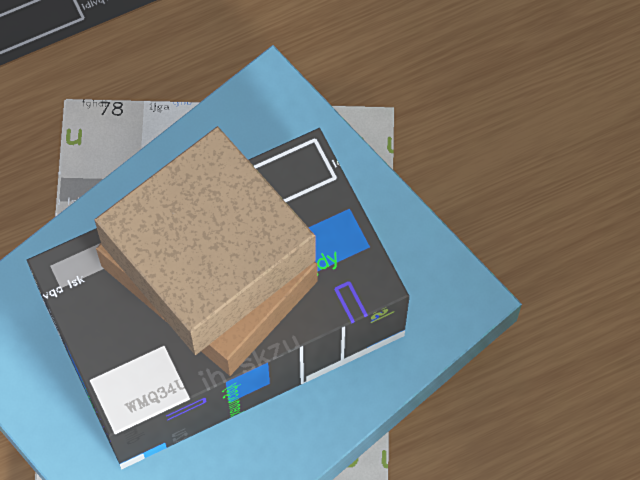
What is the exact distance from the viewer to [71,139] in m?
0.954

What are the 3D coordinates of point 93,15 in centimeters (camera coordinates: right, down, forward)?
(-22.3, -22.1, 197.4)

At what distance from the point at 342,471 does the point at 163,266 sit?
165 mm

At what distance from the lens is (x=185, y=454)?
87.4 cm

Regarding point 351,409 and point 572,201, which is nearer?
point 351,409

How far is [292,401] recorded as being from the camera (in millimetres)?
882

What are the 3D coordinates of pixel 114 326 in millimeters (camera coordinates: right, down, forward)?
(-85, 36, 834)

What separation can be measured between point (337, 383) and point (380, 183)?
0.318 feet

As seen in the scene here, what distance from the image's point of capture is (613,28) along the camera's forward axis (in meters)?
0.991

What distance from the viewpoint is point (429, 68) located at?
983 millimetres

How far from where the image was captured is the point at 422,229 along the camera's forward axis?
0.910m

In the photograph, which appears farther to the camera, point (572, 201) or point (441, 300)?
point (572, 201)

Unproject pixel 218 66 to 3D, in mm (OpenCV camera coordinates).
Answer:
(-50, -85, 984)

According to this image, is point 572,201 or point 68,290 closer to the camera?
point 68,290

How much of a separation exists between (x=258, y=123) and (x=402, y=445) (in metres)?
0.162

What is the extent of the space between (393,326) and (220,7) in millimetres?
214

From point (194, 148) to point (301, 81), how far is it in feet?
0.479

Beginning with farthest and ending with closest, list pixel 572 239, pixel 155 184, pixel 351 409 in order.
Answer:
pixel 572 239, pixel 351 409, pixel 155 184

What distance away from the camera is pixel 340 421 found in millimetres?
879

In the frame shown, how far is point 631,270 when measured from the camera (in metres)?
0.948

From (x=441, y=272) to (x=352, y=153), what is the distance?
70 mm

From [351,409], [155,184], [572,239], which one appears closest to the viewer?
[155,184]

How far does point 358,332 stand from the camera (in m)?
0.852
